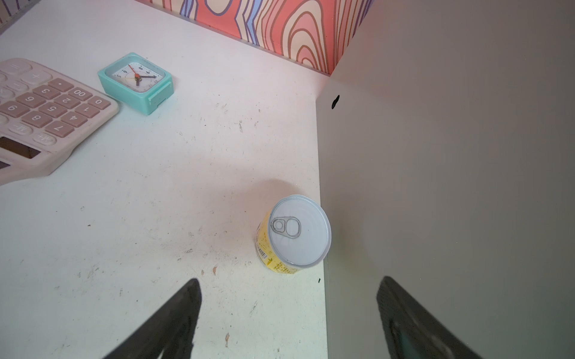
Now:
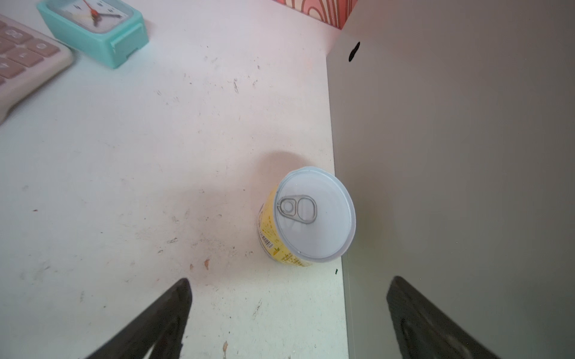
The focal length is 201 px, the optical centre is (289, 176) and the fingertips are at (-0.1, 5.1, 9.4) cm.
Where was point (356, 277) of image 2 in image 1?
[335, 284]
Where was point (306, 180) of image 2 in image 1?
[294, 205]
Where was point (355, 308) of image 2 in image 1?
[333, 310]
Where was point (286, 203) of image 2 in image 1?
[278, 223]
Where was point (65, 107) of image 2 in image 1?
[111, 146]
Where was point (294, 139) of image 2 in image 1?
[287, 170]
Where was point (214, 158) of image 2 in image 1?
[222, 185]
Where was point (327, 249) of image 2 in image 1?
[309, 258]
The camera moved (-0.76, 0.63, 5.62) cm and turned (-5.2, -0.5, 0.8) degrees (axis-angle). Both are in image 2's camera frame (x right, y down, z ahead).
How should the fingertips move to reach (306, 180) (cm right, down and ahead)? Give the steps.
Match in image 1: (294, 205)
Lens distortion: small, but non-square pixels can throw off triangulation
Depth ≈ 17.4 cm
Right of the camera = (x - centre x) · depth / focal length = (306 - 289) · 17.4 / 201 = 1.5 cm
Down from the camera = (y - centre y) · depth / focal length = (180 - 176) · 17.4 / 201 = 0.3 cm
Offset = (right, down, depth) - fingertips = (1.5, 0.3, 17.4) - (-0.1, 5.1, 9.4) = (1.6, -4.8, 8.0) cm
Between the fingers? no
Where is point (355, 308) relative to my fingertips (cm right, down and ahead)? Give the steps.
Match in image 1: (333, 310)
Lens distortion: small, but non-square pixels can throw off triangulation
Depth ≈ 19.3 cm
Right of the camera ≈ 6.3 cm
Down from the camera ≈ 11.9 cm
Offset = (right, down, depth) - fingertips = (6.3, 11.9, 19.3) - (-0.1, 5.1, 9.4) = (6.4, 6.8, 9.9) cm
Between the fingers? no
